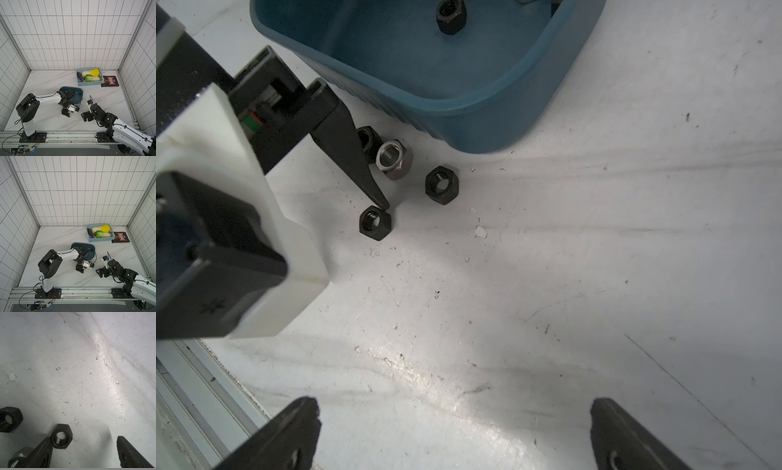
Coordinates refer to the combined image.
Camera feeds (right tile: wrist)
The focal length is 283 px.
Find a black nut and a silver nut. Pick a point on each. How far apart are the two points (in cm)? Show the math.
Black nut: at (451, 16), depth ≈ 21.5 cm
Silver nut: at (393, 159), depth ≈ 21.4 cm
Offset in the image plane ≈ 11.0 cm
Depth offset = 21.5 - 21.4 = 0.1 cm
Total distance = sqrt(offset in the image plane^2 + depth offset^2) = sqrt(11.0^2 + 0.1^2) = 11.0 cm
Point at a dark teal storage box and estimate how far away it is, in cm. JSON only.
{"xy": [489, 125], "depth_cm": 15.6}
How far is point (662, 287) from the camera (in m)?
0.146
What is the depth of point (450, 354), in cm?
17.7
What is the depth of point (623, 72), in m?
0.174
